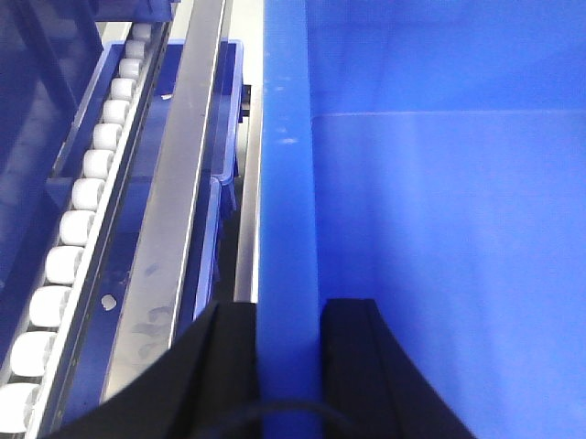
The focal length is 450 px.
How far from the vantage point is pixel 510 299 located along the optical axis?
0.271 metres

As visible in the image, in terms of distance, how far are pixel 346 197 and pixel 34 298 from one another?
0.709 feet

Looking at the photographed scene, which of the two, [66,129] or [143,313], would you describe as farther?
[66,129]

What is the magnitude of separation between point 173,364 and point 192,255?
0.267 meters

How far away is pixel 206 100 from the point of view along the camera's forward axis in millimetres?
445

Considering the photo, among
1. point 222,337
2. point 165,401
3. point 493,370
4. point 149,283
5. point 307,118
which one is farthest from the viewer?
point 149,283

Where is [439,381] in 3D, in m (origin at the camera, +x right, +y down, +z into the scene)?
(0.088, 0.102, 0.255)

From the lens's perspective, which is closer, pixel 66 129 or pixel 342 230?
pixel 342 230

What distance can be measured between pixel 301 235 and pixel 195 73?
0.401 metres

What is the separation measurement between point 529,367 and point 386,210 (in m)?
0.119

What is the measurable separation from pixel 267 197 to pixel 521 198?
23.6 centimetres

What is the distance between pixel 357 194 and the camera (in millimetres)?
302

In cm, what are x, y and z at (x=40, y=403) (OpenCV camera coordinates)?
(-16.3, 13.8, 30.5)

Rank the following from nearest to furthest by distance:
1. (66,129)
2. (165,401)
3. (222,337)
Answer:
(165,401) → (222,337) → (66,129)

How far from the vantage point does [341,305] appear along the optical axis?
10.4 centimetres

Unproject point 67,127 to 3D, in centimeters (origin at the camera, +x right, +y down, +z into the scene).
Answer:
(-21.3, -7.1, 44.6)

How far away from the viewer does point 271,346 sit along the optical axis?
3.70 inches

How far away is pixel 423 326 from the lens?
0.253m

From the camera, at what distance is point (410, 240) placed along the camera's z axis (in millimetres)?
279

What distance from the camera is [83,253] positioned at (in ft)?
1.051

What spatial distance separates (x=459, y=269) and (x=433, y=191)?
5.2cm

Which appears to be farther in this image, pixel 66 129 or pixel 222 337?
pixel 66 129

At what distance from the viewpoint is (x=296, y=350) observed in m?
0.094
